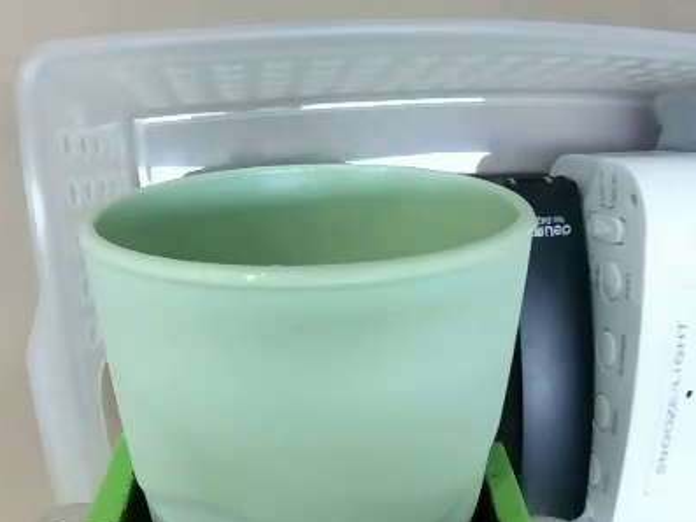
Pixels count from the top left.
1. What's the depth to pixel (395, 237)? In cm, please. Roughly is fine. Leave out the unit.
13
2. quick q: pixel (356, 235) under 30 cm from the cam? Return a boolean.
True
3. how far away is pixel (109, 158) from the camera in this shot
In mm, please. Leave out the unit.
179
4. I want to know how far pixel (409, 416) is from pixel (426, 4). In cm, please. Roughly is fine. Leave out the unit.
17
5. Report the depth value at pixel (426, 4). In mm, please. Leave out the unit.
209
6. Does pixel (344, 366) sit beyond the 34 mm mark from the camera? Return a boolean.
True
